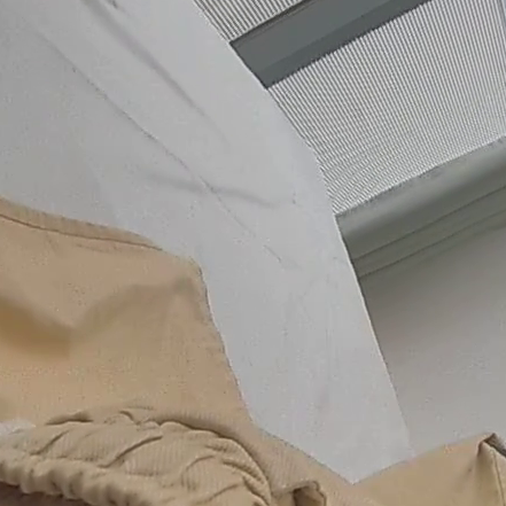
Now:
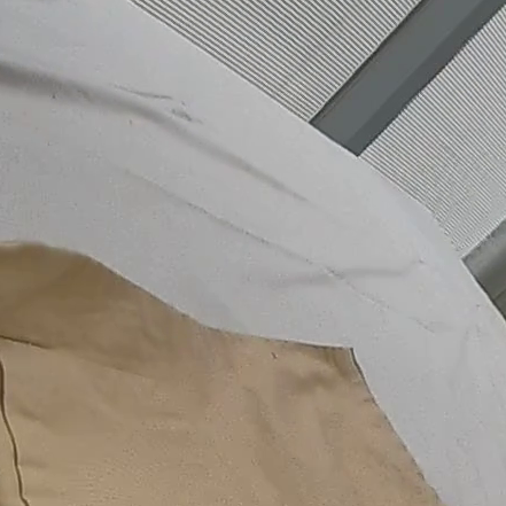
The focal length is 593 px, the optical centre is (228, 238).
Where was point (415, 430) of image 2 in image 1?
[243, 344]
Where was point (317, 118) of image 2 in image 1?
[240, 40]
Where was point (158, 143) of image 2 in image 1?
[81, 20]
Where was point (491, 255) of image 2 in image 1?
[366, 217]
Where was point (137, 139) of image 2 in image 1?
[62, 10]
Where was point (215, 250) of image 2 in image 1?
[105, 133]
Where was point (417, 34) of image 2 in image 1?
out of view
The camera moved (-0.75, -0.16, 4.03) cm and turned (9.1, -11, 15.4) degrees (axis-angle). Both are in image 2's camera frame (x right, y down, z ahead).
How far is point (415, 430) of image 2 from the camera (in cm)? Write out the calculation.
In image 1: (243, 344)
Lens distortion: too large to triangulate
Depth by eye ≈ 56.1 cm
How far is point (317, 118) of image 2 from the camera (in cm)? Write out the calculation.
In image 1: (240, 40)
Lens distortion: too large to triangulate
Depth by eye ≈ 156.2 cm
